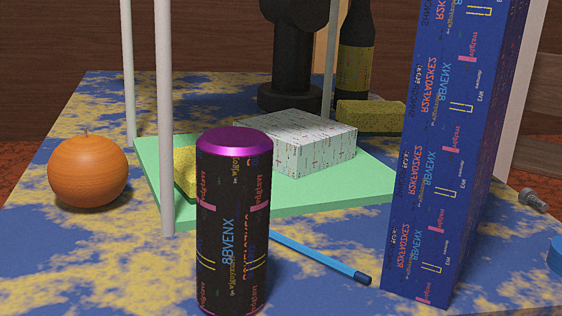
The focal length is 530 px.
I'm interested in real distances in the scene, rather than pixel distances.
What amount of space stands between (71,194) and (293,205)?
216 millimetres

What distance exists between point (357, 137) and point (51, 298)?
509 millimetres

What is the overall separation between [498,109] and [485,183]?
0.084 m

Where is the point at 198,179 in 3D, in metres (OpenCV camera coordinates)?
(-0.056, 0.015, 0.356)

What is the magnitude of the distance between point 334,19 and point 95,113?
0.399 meters

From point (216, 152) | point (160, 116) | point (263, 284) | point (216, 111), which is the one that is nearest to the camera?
point (216, 152)

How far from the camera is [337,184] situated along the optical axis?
0.599 meters

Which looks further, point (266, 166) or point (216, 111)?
point (216, 111)

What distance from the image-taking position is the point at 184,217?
1.660 ft

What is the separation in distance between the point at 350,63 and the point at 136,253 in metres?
0.544

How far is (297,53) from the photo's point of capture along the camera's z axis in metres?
0.863

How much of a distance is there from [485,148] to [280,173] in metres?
0.271

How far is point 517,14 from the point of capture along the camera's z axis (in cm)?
39.4

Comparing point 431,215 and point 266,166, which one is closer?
point 266,166

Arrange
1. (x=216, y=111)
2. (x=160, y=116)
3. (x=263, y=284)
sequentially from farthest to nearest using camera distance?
(x=216, y=111)
(x=160, y=116)
(x=263, y=284)

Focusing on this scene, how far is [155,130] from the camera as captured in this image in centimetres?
77.1

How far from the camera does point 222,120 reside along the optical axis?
0.838 meters

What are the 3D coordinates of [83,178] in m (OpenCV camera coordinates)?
(-0.186, 0.019, 0.496)

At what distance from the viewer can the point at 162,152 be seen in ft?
1.510

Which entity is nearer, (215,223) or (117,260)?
(215,223)

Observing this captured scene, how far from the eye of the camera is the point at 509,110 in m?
1.837

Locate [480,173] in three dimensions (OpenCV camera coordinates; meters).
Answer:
(0.157, 0.012, 0.413)

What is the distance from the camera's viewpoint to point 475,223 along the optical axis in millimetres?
483
